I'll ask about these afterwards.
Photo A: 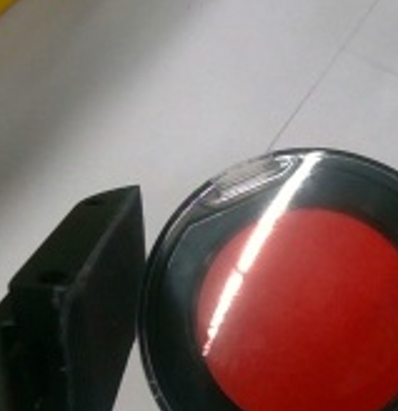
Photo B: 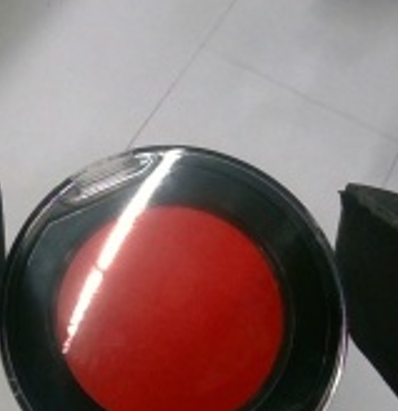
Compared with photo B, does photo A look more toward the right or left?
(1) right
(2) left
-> 2
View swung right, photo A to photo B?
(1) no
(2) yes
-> 2
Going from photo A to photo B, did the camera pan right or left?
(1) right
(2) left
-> 1
